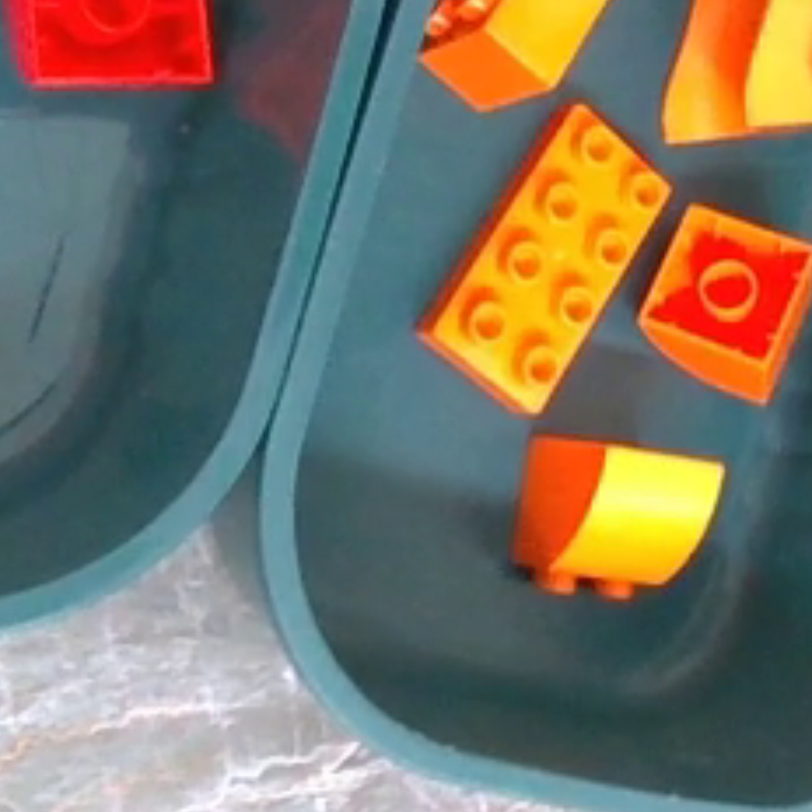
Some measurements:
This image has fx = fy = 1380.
The orange brick seen at (516, 316) is roughly 33 mm across.
Tip to tip, the orange brick seen at (516, 316) measures about 64 mm.
